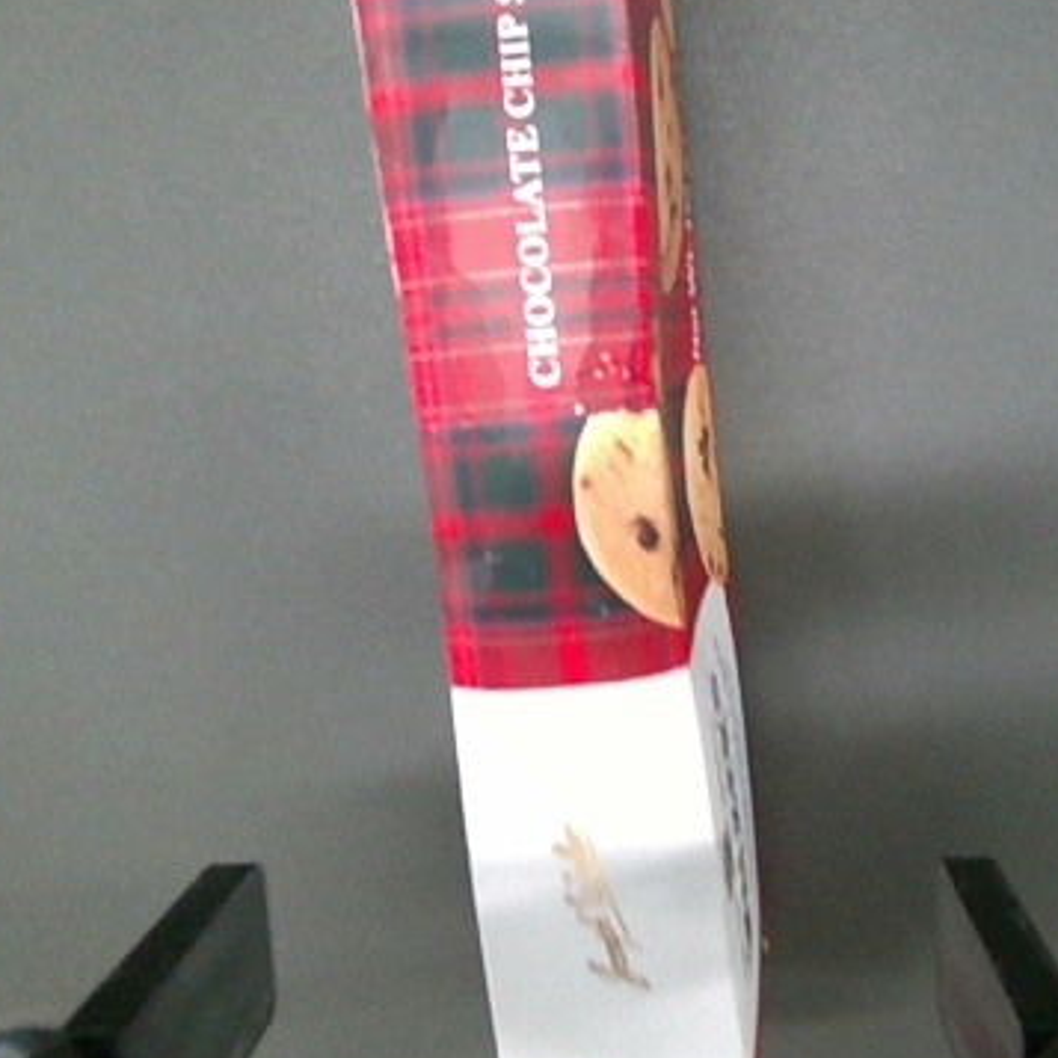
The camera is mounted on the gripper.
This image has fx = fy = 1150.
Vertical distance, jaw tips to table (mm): 99
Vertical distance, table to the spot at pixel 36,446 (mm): 0
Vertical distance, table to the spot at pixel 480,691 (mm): 86
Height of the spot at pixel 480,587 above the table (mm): 87
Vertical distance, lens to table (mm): 253
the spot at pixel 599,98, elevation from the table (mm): 86
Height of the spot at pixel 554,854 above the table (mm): 85
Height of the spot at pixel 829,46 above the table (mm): 0
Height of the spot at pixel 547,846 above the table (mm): 85
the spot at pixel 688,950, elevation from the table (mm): 84
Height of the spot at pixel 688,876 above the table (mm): 84
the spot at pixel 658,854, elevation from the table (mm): 84
